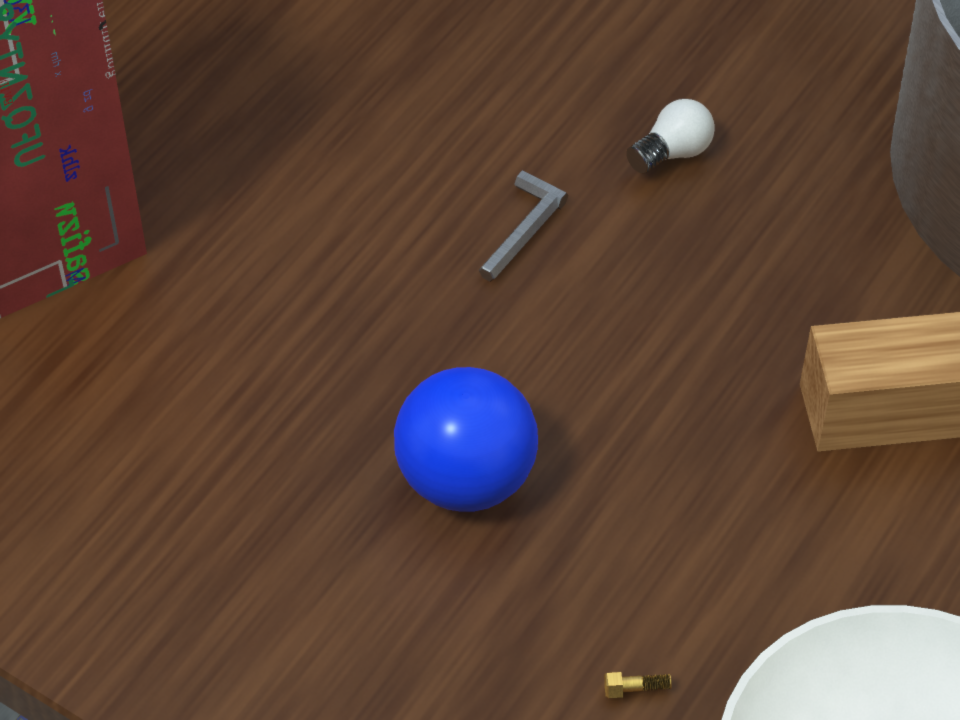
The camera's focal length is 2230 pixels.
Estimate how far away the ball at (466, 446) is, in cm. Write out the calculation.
Physical size ≈ 5.6 cm
Edges: (466, 367), (466, 511)
Size in the image = 511 - 367 = 144 px
Distance from the camera = focal length · physical size / size in the image = 2230 · 5.6 / 144 = 86.7 cm
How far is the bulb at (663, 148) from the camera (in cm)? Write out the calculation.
Physical size ≈ 4.2 cm
Edges: (640, 172), (705, 107)
Size in the image = √((705 - 640)² + (172 - 107)²) = 92 px
Distance from the camera = focal length · physical size / size in the image = 2230 · 4.2 / 92 = 101.8 cm
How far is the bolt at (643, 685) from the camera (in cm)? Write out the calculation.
Physical size ≈ 2.6 cm
Edges: (604, 685), (671, 685)
Size in the image = 671 - 604 = 67 px
Distance from the camera = focal length · physical size / size in the image = 2230 · 2.6 / 67 = 86.5 cm
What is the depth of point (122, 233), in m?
0.954
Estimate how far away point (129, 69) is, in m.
1.042
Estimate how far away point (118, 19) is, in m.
1.062
